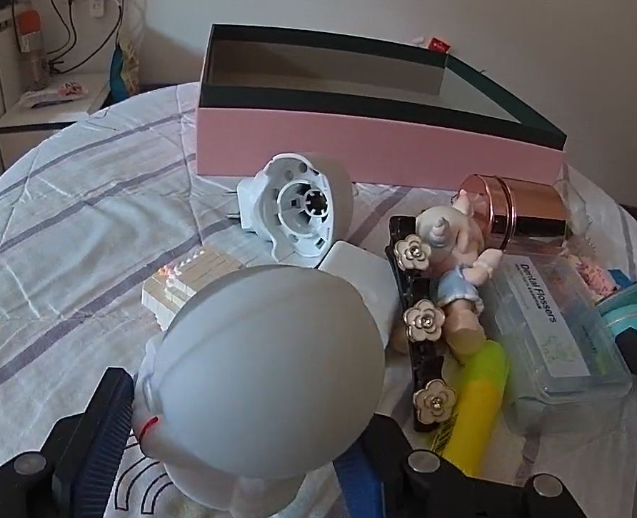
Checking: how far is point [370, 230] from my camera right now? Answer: Roughly 25.3 centimetres from the viewpoint.
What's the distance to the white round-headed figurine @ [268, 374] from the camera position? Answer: Looks like 6.7 centimetres.
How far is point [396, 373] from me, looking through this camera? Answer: Point [396, 373] sits about 17.3 centimetres away.
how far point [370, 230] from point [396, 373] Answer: Best guess: 10.1 centimetres.
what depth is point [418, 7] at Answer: Estimated at 133.6 centimetres.
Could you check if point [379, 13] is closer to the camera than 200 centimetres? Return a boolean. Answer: True
